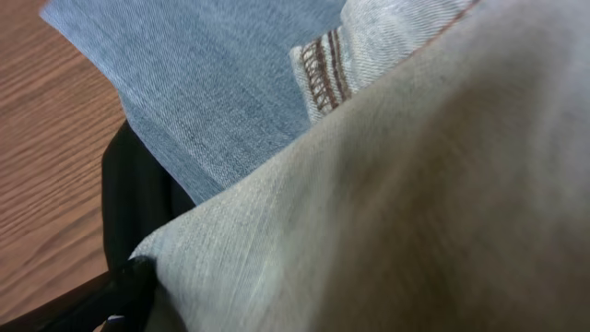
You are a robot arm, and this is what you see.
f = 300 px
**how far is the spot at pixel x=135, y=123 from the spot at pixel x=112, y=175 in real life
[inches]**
1.2 inches.

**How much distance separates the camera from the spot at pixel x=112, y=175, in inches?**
6.2 inches.

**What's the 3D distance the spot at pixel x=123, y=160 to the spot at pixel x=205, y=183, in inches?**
1.9 inches.

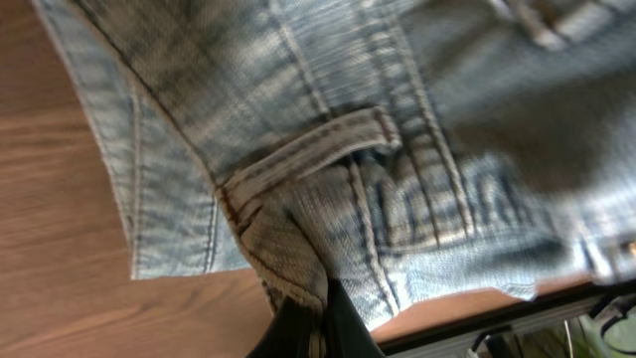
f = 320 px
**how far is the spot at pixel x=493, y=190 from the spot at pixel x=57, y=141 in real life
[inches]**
9.3 inches.

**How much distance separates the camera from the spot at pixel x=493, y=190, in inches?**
7.7 inches.

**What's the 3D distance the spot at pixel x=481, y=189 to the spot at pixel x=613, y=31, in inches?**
4.2 inches.

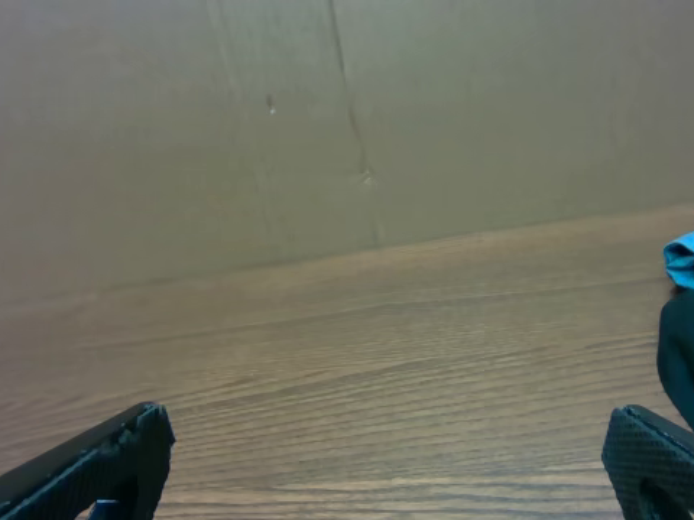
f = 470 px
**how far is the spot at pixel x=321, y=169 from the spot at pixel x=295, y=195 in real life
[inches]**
2.1 inches.

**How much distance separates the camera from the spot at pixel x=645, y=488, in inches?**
3.1 inches.

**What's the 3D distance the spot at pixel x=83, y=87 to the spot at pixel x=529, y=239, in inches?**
23.6 inches.

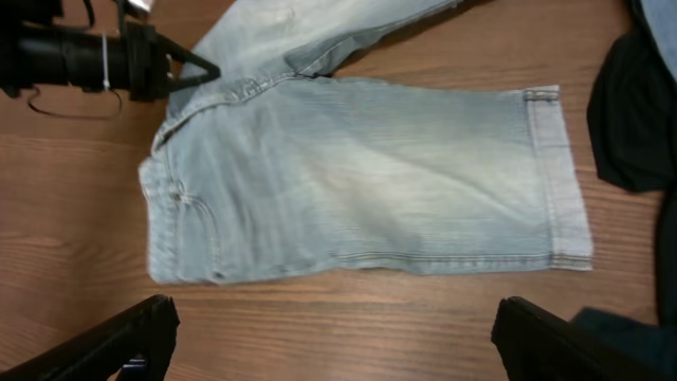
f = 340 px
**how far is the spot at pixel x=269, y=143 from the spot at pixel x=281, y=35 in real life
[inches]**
5.8 inches.

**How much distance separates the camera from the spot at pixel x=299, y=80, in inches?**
17.3 inches.

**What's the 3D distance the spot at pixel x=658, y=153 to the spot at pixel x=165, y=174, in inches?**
21.1 inches.

